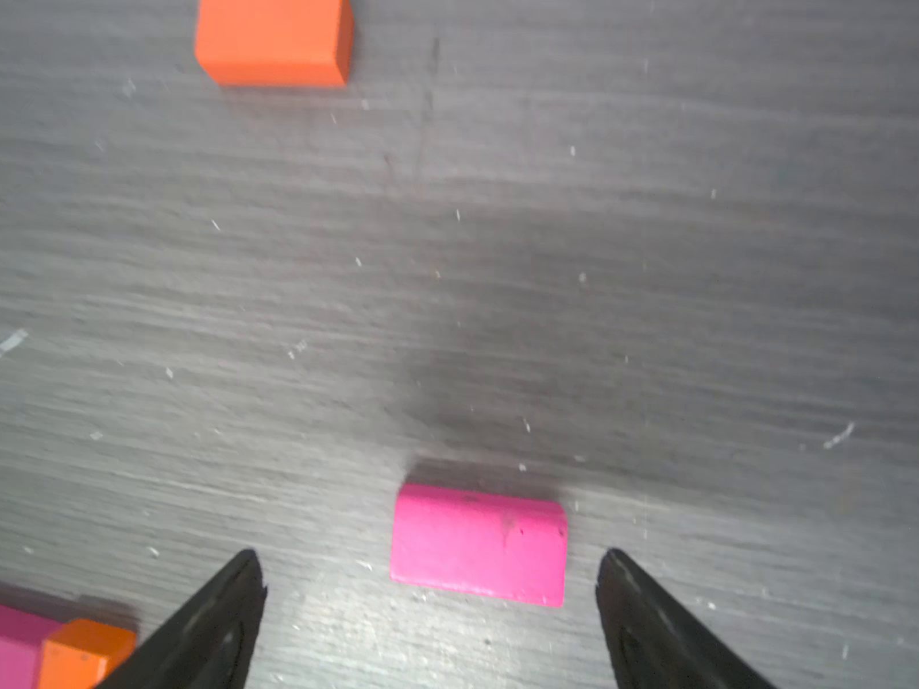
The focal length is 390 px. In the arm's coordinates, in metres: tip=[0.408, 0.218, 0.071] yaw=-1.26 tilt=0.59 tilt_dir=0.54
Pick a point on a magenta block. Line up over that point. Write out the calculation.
Magenta block: pixel (478, 544)
Spot straight below the gripper: (456, 518)
Gap right in the image: about 0.007 m
Gap up in the image: about -0.008 m
Image right, in the arm's axes = (cos(yaw), sin(yaw)) = (cos(-1.26), sin(-1.26)) = (0.306, -0.952)
Image up, in the arm's axes = (-sin(yaw), cos(yaw)) = (0.952, 0.306)
Move = gap right * image right + gap up * image up = 0.007 * (0.306, -0.952) + (-0.008) * (0.952, 0.306) = (-0.005, -0.009) m
Target = tip + move = (0.408, 0.218) + (-0.005, -0.009) = (0.403, 0.209) m
Length of the move = sqrt((-0.005)^2 + (-0.009)^2) = 0.010 m
Lined up already (within 0.02 m)? 0.010 < 0.02, so yes
